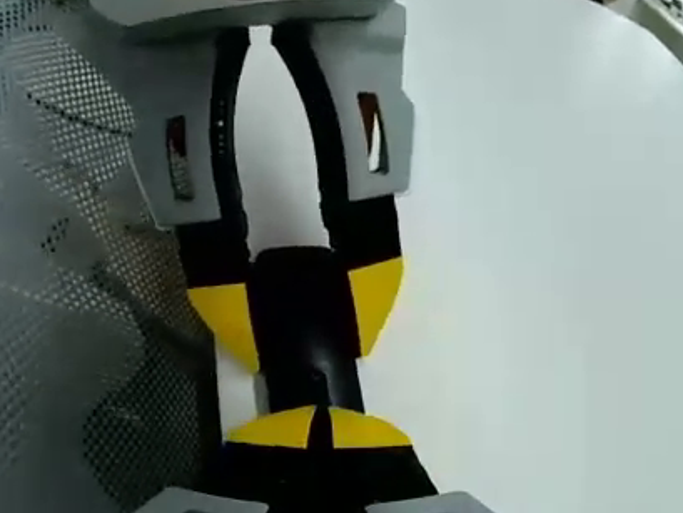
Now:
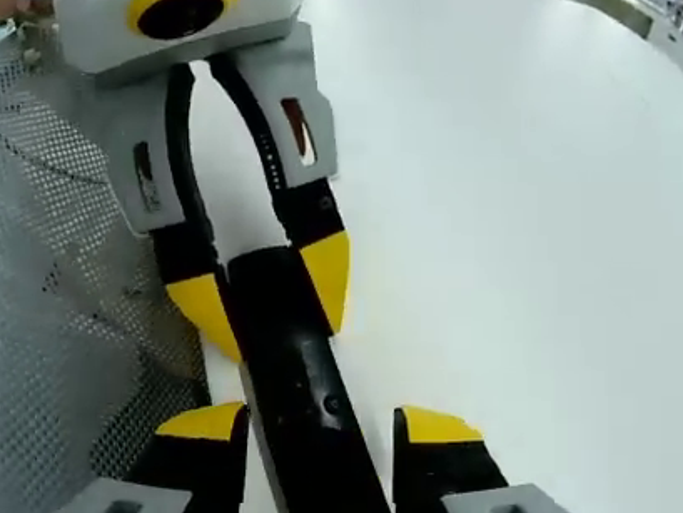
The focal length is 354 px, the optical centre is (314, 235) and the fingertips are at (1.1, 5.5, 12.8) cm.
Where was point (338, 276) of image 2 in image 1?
[382, 302]
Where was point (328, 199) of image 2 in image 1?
[392, 221]
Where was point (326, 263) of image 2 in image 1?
[373, 287]
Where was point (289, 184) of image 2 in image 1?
[351, 197]
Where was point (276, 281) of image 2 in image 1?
[308, 291]
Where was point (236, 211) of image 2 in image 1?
[268, 195]
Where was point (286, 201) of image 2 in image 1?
[342, 215]
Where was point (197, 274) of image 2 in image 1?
[227, 283]
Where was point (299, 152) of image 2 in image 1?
[367, 158]
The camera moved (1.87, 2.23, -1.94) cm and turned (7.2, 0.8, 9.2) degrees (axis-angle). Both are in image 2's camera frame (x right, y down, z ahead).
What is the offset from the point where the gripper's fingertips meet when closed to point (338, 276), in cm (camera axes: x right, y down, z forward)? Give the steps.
Match in image 1: (382, 302)
Lens distortion: small
Without the rotation = (382, 302) rotated by (-7.2, -0.8, -9.2) degrees = (393, 337)
Parallax in y = 337 - 276 = 61 px
Pixels from centre = 337 - 235 = 102 px
Depth = (focal length * move down - pixels from centre * move ahead) / parallax = (354 * 2.23 - 102 * (-1.94)) / 61 = (789.42 - (-197.88)) / 61 = 987.3 / 61 = 16.2 cm
Right of the camera = (x - centre x) * depth / focal length = (338 - 314) * 16.2 / 354 = 1.1 cm
Down from the camera = (y - centre y) * depth / focal length = (276 - 235) * 16.2 / 354 = 1.9 cm
Offset = (right, down, depth) - fingertips = (1.1, 1.9, 16.2) - (1.1, 5.5, 12.8) = (0.0, -3.6, 3.4) cm
Between the fingers? no
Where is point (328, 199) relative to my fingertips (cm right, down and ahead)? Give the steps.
Match in image 1: (392, 221)
Lens distortion: small
Without the rotation = (392, 221) rotated by (-7.2, -0.8, -9.2) degrees = (387, 253)
Parallax in x = 387 - 328 = 59 px
Pixels from centre = 387 - 314 = 73 px
Depth = (focal length * move right - pixels from centre * move ahead) / parallax = (354 * 1.87 - 73 * (-1.94)) / 59 = (661.98 - (-141.62)) / 59 = 803.6 / 59 = 13.6 cm
Right of the camera = (x - centre x) * depth / focal length = (328 - 314) * 13.6 / 354 = 0.5 cm
Down from the camera = (y - centre y) * depth / focal length = (199 - 235) * 13.6 / 354 = -1.4 cm
Offset = (right, down, depth) - fingertips = (0.5, -1.4, 13.6) - (1.1, 5.5, 12.8) = (-0.6, -6.9, 0.8) cm
Between the fingers? no
